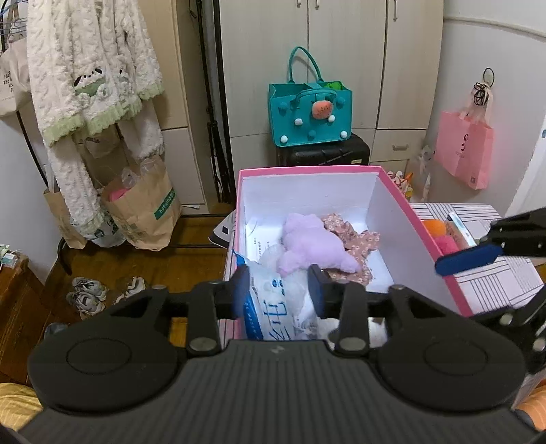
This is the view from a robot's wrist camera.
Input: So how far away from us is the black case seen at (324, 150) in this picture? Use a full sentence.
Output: Looking through the camera, the black case seen at (324, 150) is about 90.0 cm away.
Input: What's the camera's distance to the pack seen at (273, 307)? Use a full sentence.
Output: The camera is separated from the pack seen at (273, 307) by 22.4 cm.
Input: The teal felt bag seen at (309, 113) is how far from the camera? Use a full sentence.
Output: The z-distance from the camera to the teal felt bag seen at (309, 113) is 82.3 cm.
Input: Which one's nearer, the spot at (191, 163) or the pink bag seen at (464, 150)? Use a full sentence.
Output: Of the spot at (191, 163) and the pink bag seen at (464, 150), the one in front from the camera's view is the pink bag seen at (464, 150).
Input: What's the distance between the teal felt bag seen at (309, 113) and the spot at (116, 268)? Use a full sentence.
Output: The actual distance between the teal felt bag seen at (309, 113) and the spot at (116, 268) is close to 115.3 cm.
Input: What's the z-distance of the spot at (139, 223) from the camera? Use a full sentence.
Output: From the lens, the spot at (139, 223) is about 89.3 cm away.
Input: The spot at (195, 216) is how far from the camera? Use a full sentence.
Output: From the viewpoint of this photo, the spot at (195, 216) is 138.2 cm away.
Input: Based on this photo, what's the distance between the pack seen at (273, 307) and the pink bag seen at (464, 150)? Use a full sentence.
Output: Measured in 3D, the distance from the pack seen at (273, 307) to the pink bag seen at (464, 150) is 105.5 cm.
